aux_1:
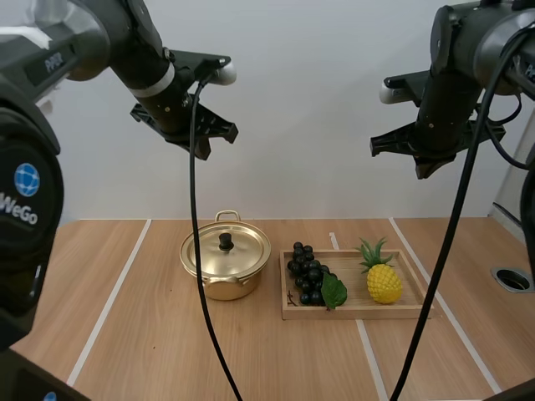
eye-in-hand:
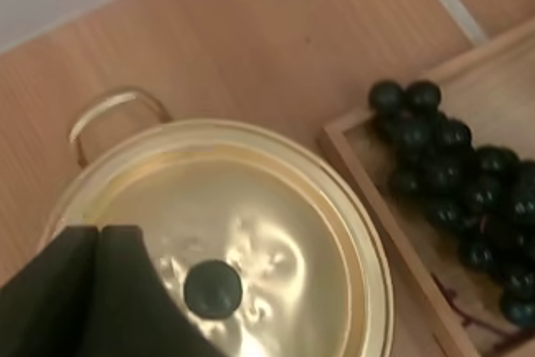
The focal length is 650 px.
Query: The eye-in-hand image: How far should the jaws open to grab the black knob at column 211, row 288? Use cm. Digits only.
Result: 2.8
